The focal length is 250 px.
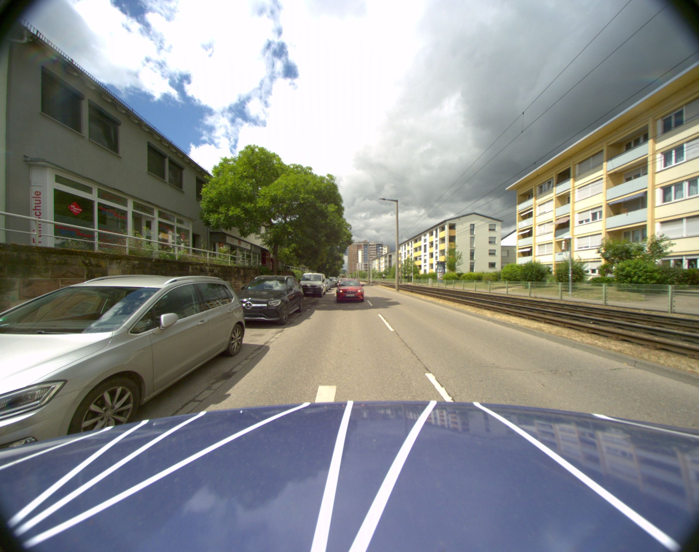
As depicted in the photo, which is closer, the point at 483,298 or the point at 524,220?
the point at 483,298

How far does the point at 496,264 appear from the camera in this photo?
52.8 metres

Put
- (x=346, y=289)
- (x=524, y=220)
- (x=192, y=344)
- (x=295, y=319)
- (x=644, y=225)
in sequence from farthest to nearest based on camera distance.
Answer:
(x=524, y=220) → (x=644, y=225) → (x=346, y=289) → (x=295, y=319) → (x=192, y=344)

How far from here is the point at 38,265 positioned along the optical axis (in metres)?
3.80

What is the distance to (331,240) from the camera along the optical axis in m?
16.6

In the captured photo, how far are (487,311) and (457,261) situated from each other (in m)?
36.4

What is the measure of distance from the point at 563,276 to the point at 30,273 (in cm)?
2548

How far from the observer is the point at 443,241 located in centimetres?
5603

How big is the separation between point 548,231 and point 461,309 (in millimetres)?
28368

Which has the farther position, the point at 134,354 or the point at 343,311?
the point at 343,311

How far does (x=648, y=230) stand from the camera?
19134 mm

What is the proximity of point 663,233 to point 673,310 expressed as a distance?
13.3 metres

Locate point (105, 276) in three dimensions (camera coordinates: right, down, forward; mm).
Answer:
(-4855, -44, 4859)

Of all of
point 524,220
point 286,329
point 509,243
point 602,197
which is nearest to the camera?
point 286,329

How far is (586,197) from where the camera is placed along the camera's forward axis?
2511 cm

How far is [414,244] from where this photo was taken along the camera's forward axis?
7607 cm

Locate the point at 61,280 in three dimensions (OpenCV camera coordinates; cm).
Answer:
(-482, 3, 409)

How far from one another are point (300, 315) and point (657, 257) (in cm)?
2424

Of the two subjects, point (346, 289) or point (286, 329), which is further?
point (346, 289)

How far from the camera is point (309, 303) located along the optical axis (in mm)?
14576

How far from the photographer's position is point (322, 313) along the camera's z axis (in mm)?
11464

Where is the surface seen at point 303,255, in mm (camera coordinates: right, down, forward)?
(-3750, -1784, 19312)

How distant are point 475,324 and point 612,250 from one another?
1745 centimetres
